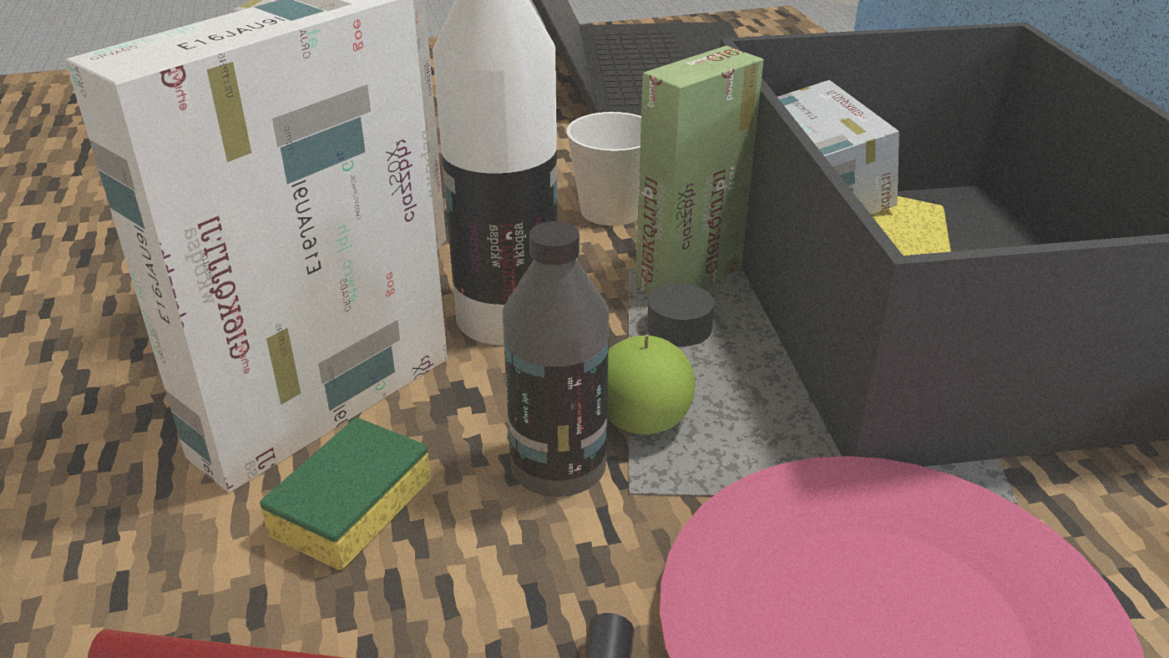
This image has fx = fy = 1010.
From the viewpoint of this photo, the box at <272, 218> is 24.7 in away.
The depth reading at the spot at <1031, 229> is 38.2 in.
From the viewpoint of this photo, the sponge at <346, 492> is 25.3 in away.
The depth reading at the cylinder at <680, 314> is 32.0 in.
